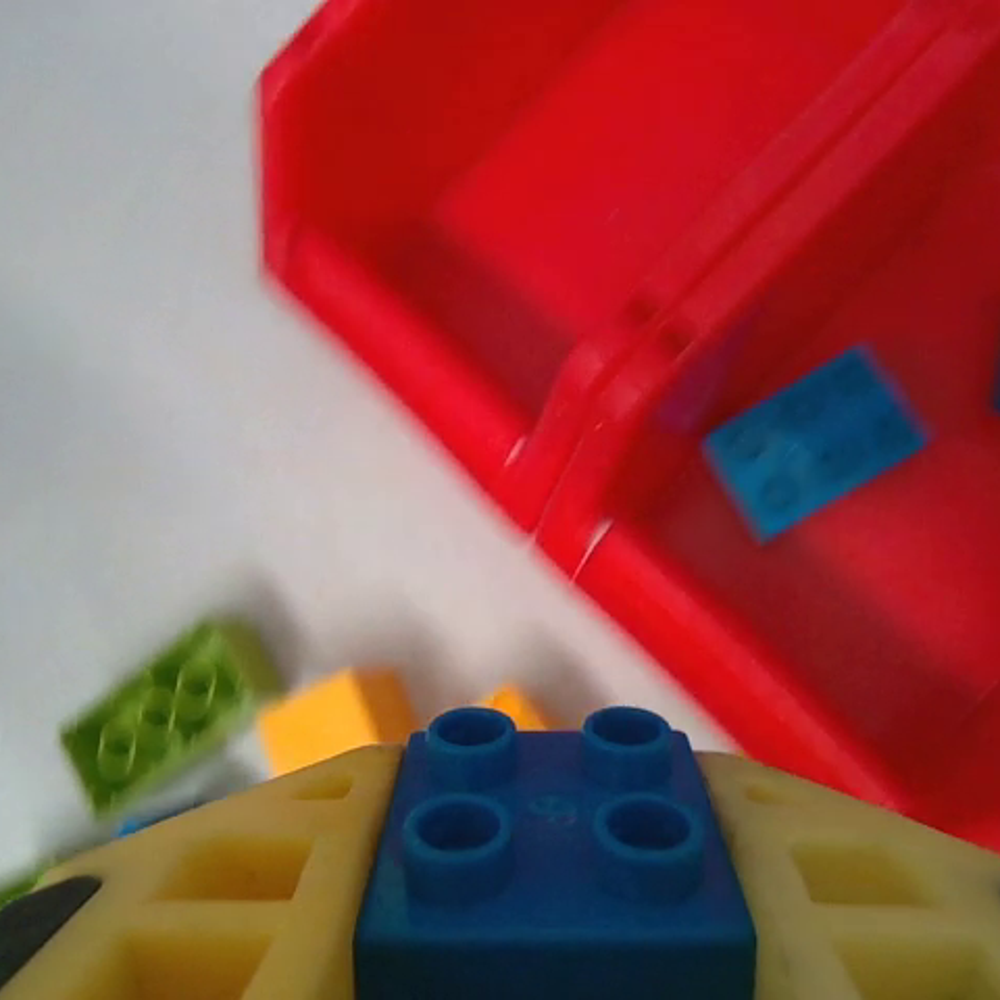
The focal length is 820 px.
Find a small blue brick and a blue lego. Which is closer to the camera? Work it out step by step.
Small blue brick: pixel (838, 428), depth ~ 21.1 cm
Blue lego: pixel (551, 865), depth ~ 7.0 cm
Depths: 7.0 < 21.1
Closer to the camera: blue lego
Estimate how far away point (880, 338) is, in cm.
22.9
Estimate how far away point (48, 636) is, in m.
0.282
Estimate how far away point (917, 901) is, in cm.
6.9
